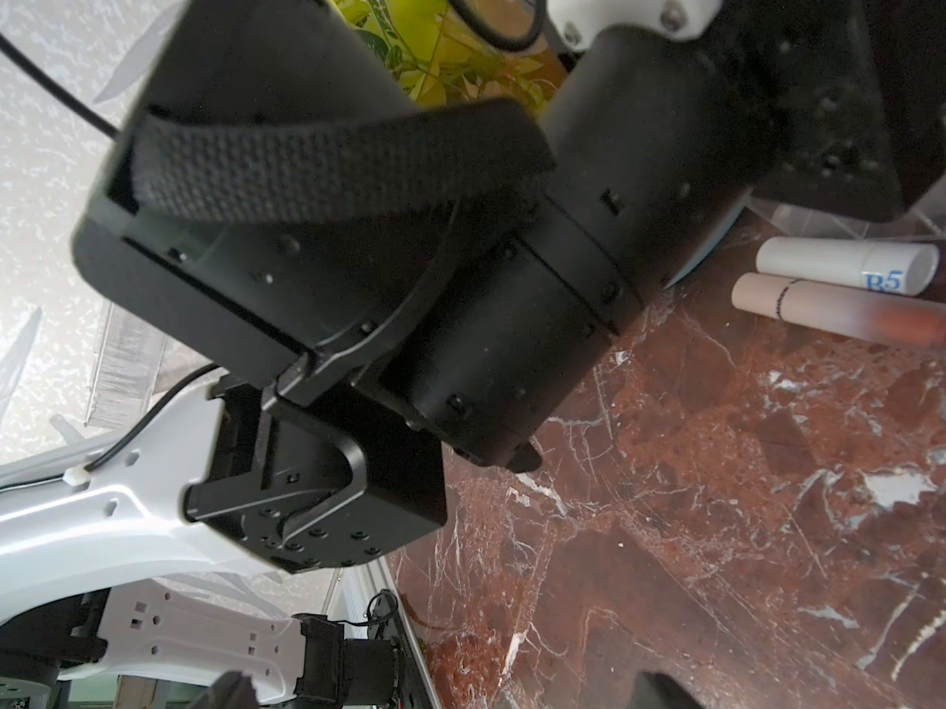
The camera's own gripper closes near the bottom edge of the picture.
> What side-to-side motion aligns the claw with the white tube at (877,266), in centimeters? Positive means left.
-18.3
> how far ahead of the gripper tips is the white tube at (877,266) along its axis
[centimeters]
14.4
